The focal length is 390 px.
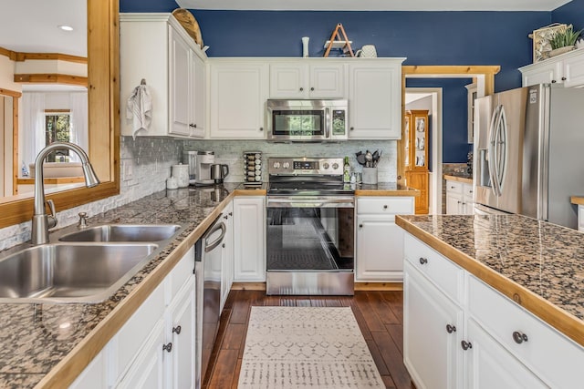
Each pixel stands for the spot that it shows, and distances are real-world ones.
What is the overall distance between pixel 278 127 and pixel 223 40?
1138mm

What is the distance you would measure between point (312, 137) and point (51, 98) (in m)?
2.09

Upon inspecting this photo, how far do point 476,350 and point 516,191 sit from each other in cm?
253

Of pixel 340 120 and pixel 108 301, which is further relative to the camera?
pixel 340 120

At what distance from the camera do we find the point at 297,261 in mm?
3391

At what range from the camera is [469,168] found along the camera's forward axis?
532cm

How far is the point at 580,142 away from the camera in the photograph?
3.09 m

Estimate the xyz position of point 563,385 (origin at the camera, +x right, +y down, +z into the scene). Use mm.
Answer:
(555, 392, 800)

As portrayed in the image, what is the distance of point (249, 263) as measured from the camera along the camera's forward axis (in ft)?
11.3

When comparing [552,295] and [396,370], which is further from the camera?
[396,370]

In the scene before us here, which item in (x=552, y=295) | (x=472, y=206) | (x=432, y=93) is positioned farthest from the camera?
(x=432, y=93)

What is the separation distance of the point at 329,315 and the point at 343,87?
6.75ft

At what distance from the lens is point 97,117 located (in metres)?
2.30

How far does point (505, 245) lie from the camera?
1362 millimetres

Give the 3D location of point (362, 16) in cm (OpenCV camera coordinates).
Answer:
(72, -181, 397)

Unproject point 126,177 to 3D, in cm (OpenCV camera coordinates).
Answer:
(-108, -11, 255)

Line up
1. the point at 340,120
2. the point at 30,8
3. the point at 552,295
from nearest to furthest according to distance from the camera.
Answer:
the point at 552,295 < the point at 30,8 < the point at 340,120

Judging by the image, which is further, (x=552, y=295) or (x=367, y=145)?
(x=367, y=145)

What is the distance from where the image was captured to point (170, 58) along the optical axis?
2.47 meters

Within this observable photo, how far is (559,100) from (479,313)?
2.67 meters

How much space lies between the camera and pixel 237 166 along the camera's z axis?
4.05m

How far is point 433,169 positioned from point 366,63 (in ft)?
8.84

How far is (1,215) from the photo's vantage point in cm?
136
